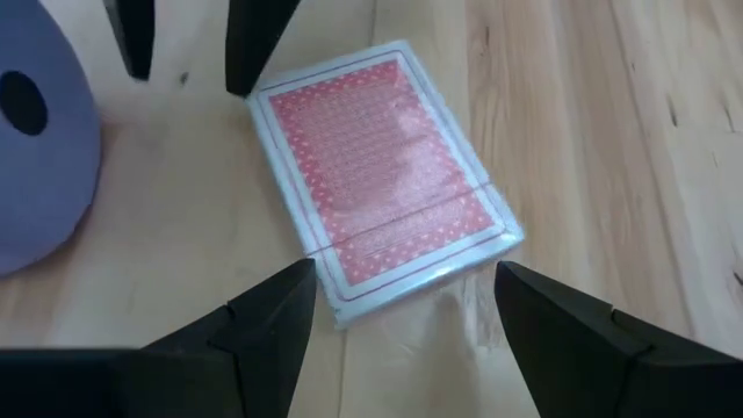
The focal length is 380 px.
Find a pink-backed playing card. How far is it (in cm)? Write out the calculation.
Pixel: (403, 216)
Endpoints: (290, 210), (460, 132)
Span in pixels = sqrt((460 - 290)**2 + (210 - 132)**2) = 187 px
Physical span ~ 6.7 cm
Distance = focal length * physical span / span in pixels = 380 * 6.7 / 187 = 13.6 cm
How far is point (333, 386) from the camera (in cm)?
11.8
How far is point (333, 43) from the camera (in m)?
0.169
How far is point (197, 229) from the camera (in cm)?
13.3
